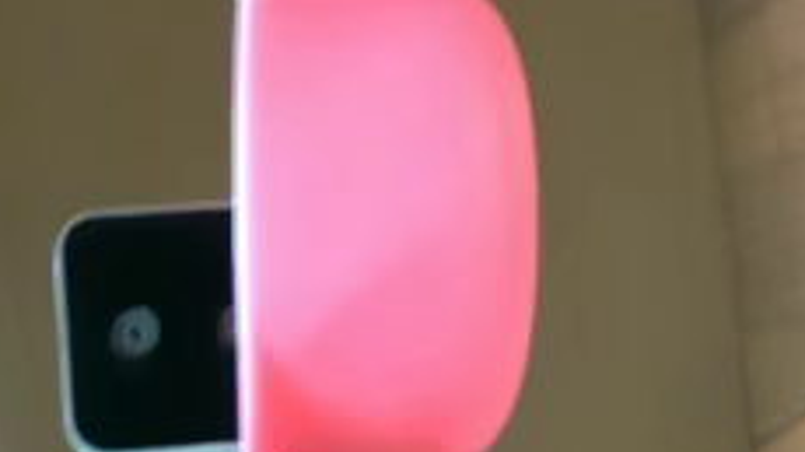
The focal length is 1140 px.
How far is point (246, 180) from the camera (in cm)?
12.1
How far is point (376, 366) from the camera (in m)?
0.122
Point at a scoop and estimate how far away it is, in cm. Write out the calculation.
Pixel: (386, 218)
Endpoints: (232, 217), (537, 217)
Size in pixels = 537 - 232 = 305 px
Physical size ~ 3.4 cm
Distance from the camera = focal length * physical size / size in pixels = 1140 * 3.4 / 305 = 12.7 cm
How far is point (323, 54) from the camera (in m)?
0.124
